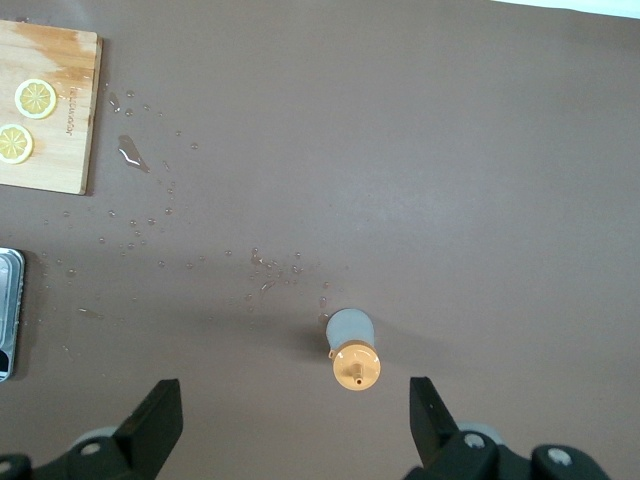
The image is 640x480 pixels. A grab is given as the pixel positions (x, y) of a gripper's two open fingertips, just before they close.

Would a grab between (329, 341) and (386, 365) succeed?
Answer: Yes

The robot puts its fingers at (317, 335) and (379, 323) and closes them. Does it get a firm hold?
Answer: No

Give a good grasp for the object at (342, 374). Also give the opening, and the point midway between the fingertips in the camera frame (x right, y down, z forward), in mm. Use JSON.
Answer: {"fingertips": [[323, 365], [386, 352]], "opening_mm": 74, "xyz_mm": [38, 136, 448]}

